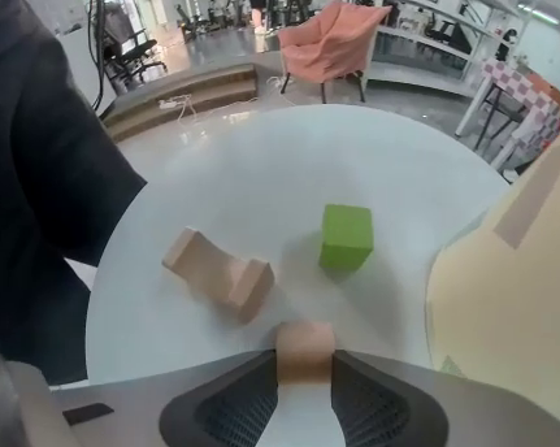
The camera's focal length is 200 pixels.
Which sits in front relative to the camera, pixel <290, 102> or pixel <209, 181>? Tell me briefly. Answer: Pixel <209, 181> is the nearer one.
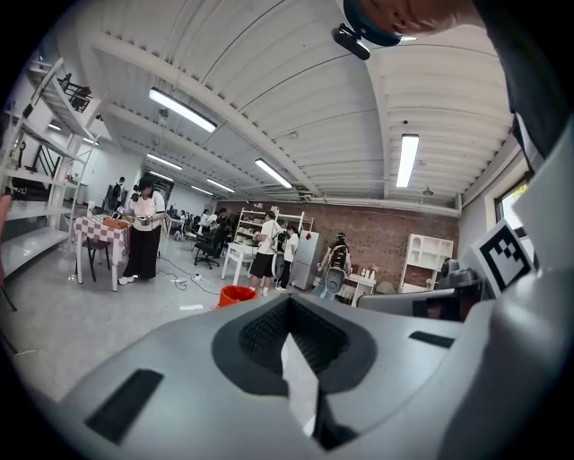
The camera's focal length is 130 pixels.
Which sits in front relative to the camera, pixel <208, 207> or pixel <260, 151>? Tell me briefly. Answer: Pixel <260, 151> is the nearer one.
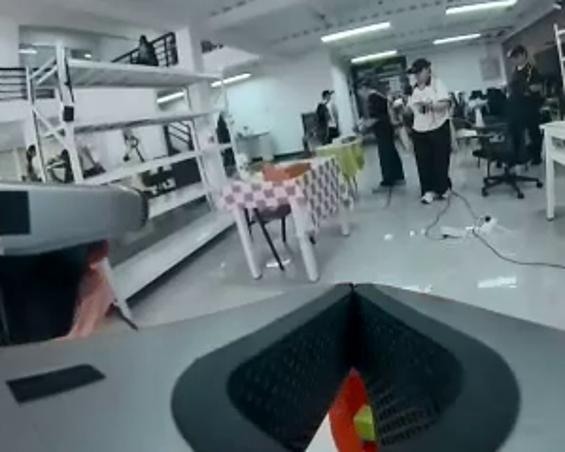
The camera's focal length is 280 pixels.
Which sits in front relative to the camera, pixel <327, 174> or pixel <375, 19>? Tell me briefly. Answer: Pixel <327, 174> is the nearer one.
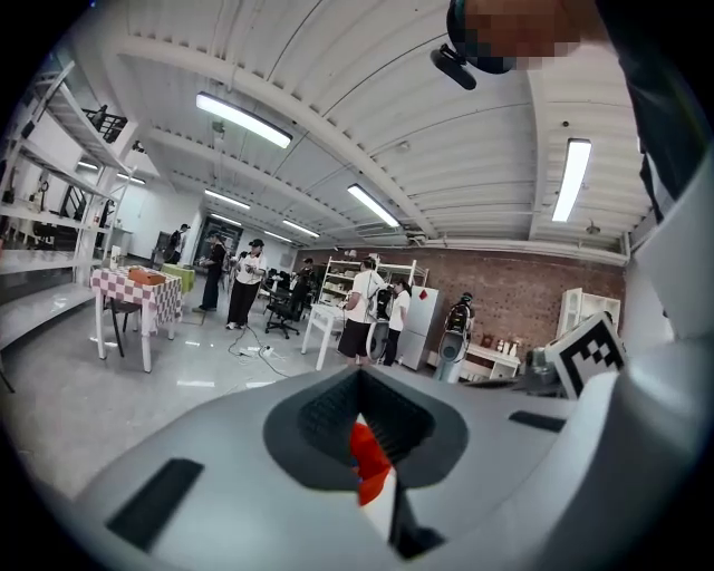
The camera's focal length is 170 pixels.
Which sits in front relative to the camera, pixel <475, 220> or pixel <377, 171>? Tell me briefly. Answer: Pixel <377, 171> is the nearer one.
